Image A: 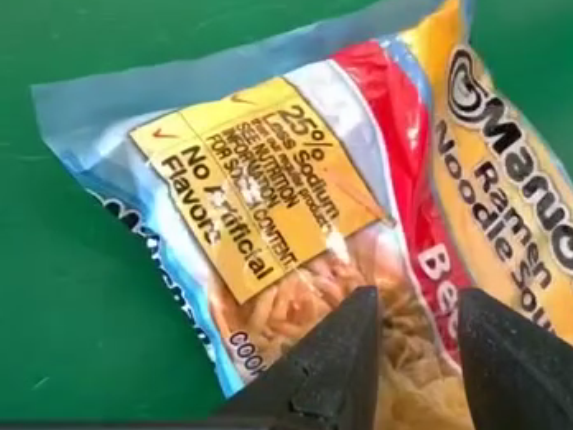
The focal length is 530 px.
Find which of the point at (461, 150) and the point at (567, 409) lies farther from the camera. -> point at (461, 150)
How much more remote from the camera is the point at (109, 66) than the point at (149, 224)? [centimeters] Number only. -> 3.0
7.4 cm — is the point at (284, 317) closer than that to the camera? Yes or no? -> no
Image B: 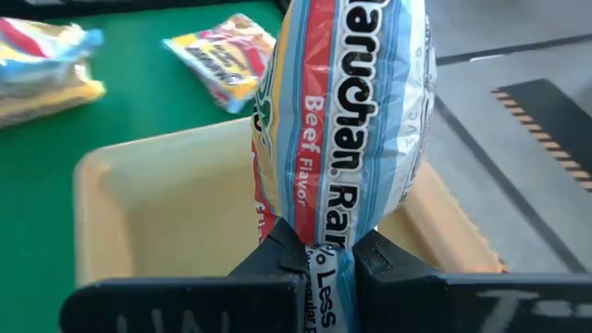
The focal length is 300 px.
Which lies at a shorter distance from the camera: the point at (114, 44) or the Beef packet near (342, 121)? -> Beef packet near (342, 121)
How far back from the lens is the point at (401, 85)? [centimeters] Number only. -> 6.9
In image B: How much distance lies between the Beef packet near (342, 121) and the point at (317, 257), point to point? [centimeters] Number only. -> 3.2
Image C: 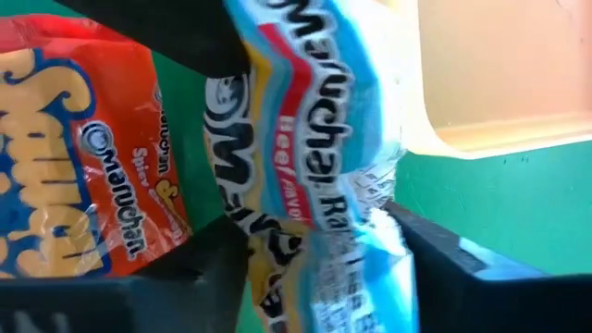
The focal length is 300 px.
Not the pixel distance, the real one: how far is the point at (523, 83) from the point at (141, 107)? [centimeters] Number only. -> 21.0
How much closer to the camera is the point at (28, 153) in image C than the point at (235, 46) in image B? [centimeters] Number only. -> 27.6
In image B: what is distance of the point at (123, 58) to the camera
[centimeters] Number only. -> 38.5
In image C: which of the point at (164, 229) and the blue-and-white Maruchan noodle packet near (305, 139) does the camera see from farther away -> point at (164, 229)
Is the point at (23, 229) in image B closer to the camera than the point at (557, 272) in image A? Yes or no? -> no
